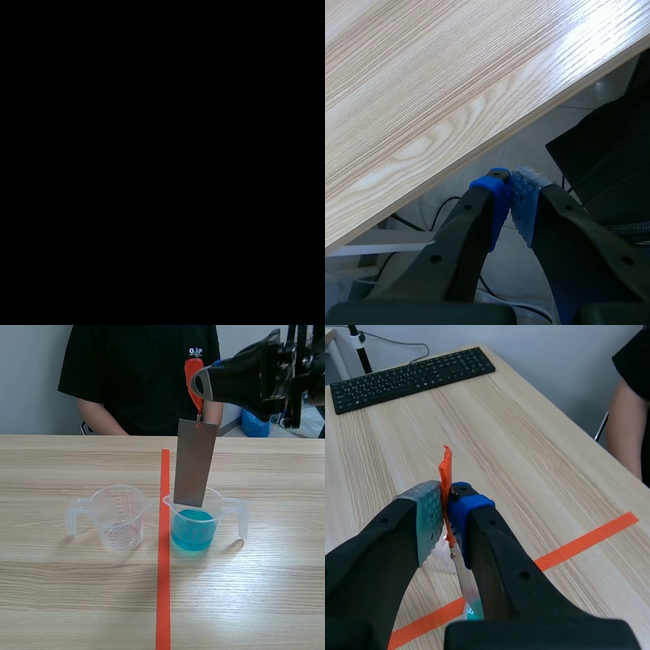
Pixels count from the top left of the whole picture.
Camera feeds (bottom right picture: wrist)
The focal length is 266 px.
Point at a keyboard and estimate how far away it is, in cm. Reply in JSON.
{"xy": [410, 376], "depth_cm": 69.9}
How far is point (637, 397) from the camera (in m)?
0.60
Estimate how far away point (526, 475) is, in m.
0.50
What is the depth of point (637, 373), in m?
0.57
